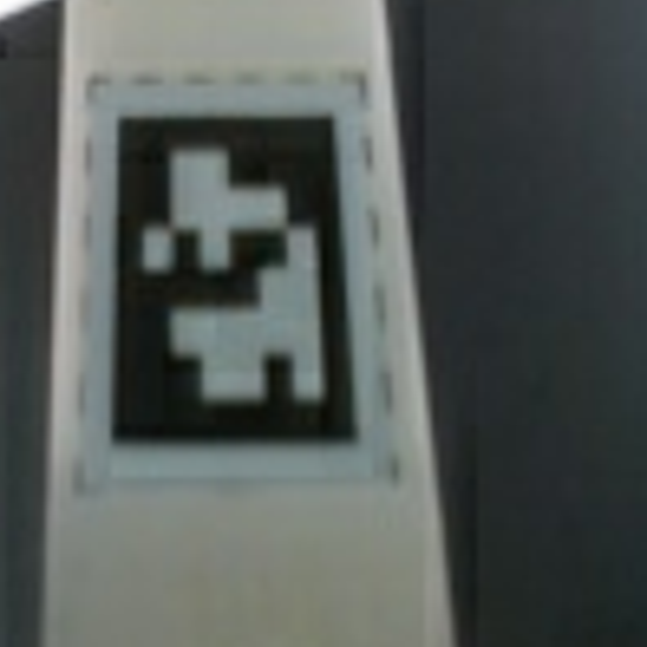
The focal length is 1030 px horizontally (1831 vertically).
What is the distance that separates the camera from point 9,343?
29.1 centimetres

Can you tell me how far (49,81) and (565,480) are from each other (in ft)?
0.664

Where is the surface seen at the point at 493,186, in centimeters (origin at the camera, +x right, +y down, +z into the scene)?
(4.6, -2.1, 29.5)

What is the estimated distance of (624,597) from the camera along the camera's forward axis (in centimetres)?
41.5

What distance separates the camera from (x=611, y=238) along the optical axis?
1.033 feet

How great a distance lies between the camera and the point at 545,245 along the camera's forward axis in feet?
1.019

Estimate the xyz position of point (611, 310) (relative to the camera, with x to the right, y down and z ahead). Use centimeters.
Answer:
(8.6, -0.2, 33.0)

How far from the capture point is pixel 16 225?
0.270m

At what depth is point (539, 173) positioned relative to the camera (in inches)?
11.67

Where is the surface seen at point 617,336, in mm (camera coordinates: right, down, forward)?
(90, 2, 336)

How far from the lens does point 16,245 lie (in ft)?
0.896

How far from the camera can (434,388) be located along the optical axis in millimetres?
334

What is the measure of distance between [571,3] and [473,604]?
0.167 metres

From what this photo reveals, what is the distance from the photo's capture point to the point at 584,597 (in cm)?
41.0
